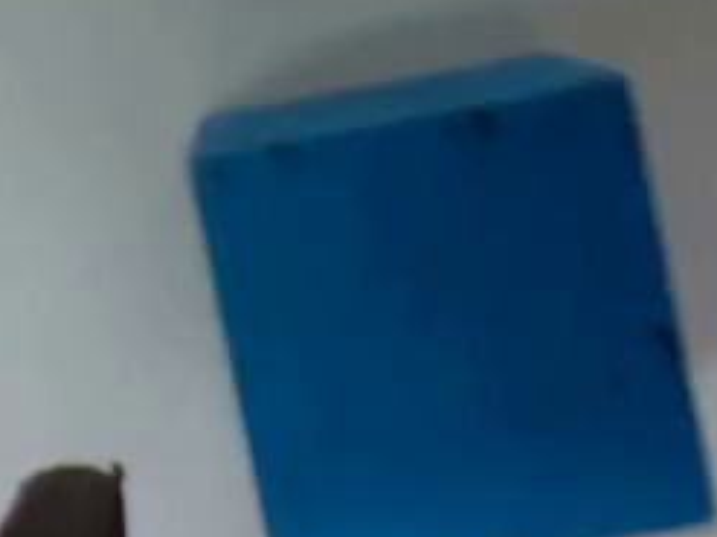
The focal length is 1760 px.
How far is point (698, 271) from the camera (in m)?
0.234
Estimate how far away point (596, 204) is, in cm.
18.2
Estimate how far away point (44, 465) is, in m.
0.236
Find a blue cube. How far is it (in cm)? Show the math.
Pixel: (433, 248)
Opposite edges: (232, 363), (665, 277)
Span in pixels = √((665 - 232)² + (363 - 277)²) = 441 px
Physical span ≈ 4.5 cm
Distance = focal length × physical span / span in pixels = 1760 × 4.5 / 441 = 18.0 cm
